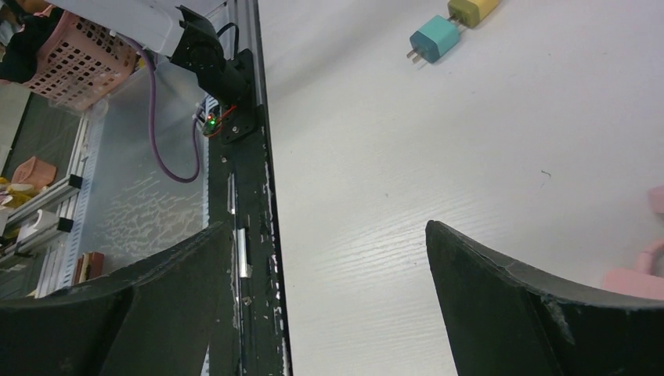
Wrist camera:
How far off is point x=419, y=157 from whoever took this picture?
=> Close to 390 mm.
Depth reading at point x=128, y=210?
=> Point x=128, y=210 sits about 632 mm away.
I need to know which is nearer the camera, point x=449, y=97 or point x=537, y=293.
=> It's point x=537, y=293.
